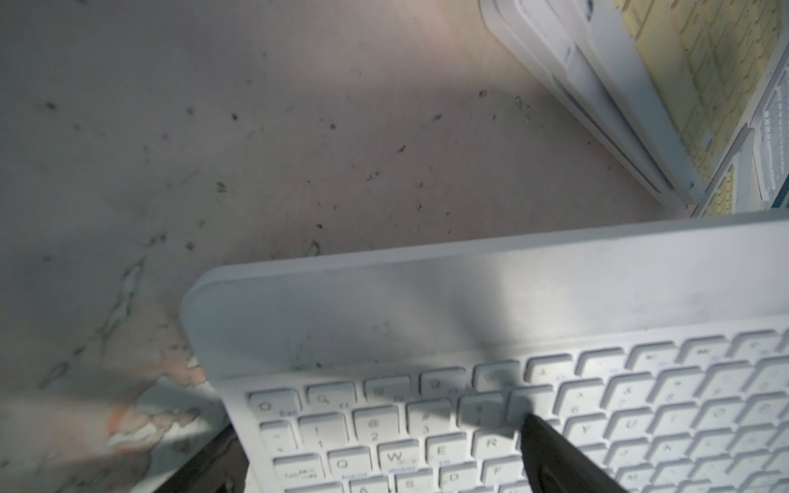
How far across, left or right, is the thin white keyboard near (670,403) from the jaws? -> right: 9.2 centimetres
